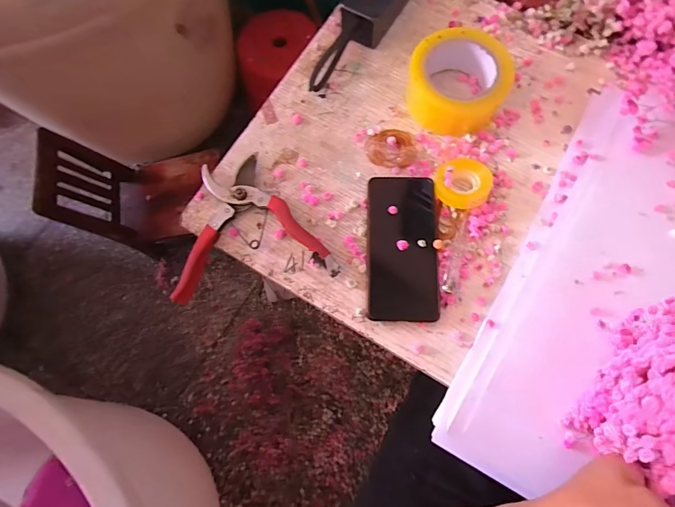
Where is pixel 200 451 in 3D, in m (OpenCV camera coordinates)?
(-0.328, 0.472, 0.932)

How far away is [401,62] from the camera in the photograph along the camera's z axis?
1.656ft

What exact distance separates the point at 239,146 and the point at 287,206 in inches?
4.29

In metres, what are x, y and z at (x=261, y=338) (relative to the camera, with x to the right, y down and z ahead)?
(-0.188, 0.208, 0.963)

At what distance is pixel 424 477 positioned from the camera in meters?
0.437

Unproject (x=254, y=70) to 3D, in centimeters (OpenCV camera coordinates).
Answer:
(-21.4, -47.3, 100.8)

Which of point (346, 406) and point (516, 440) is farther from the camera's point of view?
point (346, 406)

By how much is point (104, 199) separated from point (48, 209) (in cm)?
14.0

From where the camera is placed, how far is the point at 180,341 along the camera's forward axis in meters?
1.036

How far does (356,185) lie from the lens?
45.5 centimetres

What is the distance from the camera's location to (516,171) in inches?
17.92

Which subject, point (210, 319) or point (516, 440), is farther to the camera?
point (210, 319)

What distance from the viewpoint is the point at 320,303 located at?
1.373 feet

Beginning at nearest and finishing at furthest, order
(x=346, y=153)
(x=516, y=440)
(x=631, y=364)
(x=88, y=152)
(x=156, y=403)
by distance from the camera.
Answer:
(x=631, y=364), (x=516, y=440), (x=346, y=153), (x=88, y=152), (x=156, y=403)

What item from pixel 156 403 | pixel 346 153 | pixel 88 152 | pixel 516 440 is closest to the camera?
pixel 516 440

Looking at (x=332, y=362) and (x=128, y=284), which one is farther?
(x=128, y=284)

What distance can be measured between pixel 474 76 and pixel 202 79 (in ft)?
2.832

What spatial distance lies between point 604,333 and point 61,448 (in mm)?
545

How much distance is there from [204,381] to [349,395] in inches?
14.68

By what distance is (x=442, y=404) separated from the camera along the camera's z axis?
388mm

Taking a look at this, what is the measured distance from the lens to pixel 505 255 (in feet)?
1.409

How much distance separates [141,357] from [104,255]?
31.0 cm

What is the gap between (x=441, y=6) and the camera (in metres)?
0.536
